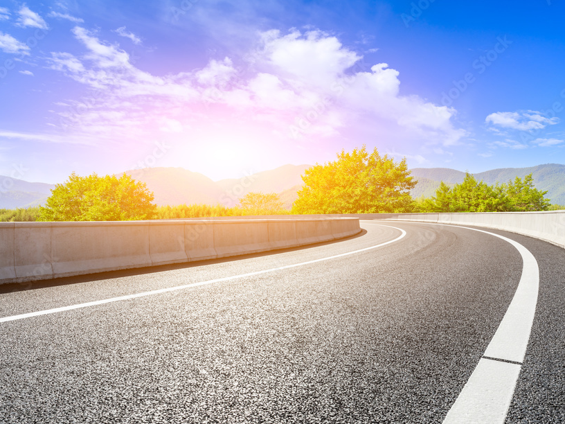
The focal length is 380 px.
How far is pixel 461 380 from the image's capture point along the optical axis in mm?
2570

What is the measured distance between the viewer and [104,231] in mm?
7881

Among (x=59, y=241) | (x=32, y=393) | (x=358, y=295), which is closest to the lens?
(x=32, y=393)

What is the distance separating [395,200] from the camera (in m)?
65.8

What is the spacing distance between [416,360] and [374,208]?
63966 millimetres

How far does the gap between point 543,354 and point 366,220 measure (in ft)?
138

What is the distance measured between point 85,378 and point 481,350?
3.05 metres

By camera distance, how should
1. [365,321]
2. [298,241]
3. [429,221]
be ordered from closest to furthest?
[365,321]
[298,241]
[429,221]

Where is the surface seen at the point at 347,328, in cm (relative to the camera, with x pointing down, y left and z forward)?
(116, -66, 381)

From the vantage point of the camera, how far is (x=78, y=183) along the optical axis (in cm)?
7414

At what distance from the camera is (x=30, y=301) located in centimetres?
513

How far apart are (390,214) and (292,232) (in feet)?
118

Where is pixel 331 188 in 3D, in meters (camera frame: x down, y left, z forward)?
(-4.38, -9.28, 71.98)

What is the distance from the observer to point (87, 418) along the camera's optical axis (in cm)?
211

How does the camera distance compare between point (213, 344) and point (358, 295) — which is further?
point (358, 295)

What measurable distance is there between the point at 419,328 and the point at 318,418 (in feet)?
6.74

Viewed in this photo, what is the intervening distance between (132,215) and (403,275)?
74.6 metres

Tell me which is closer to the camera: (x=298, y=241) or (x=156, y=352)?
(x=156, y=352)

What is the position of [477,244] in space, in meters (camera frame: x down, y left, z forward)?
(1.05, -6.20, 12.10)

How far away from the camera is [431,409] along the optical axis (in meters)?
2.19

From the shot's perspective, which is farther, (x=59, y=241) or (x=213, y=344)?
(x=59, y=241)

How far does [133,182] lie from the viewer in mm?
76211

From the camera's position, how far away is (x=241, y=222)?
10970 mm
